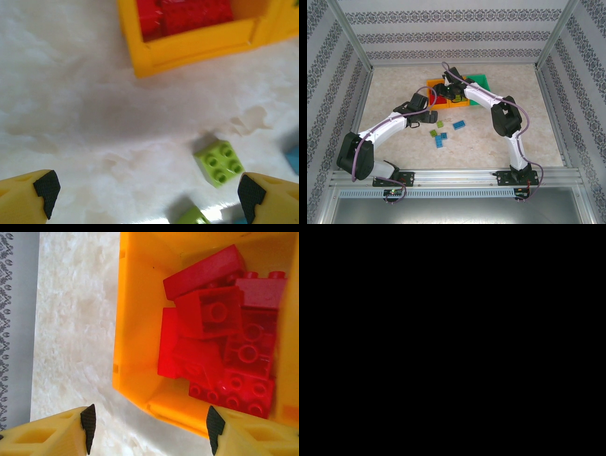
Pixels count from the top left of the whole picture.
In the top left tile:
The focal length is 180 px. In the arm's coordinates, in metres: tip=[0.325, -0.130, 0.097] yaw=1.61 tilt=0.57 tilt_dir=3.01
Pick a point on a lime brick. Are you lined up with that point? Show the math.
Lime brick: at (219, 162)
Where the gripper would land: (138, 158)
Gap right in the image ≈ 0.071 m
Gap up in the image ≈ -0.001 m
Image right, in the arm's axes = (cos(yaw), sin(yaw)) = (cos(1.61), sin(1.61)) = (-0.039, 0.999)
Image up, in the arm's axes = (-sin(yaw), cos(yaw)) = (-0.999, -0.039)
Move = gap right × image right + gap up × image up = 0.071 × (-0.039, 0.999) + (-0.001) × (-0.999, -0.039) = (-0.002, 0.071) m
New position = tip + move = (0.325, -0.130) + (-0.002, 0.071) = (0.323, -0.059) m
Distance to move = √((-0.002)² + 0.071²) = 0.071 m
Lined up (within 0.02 m)? 0.071 ≥ 0.02, so no
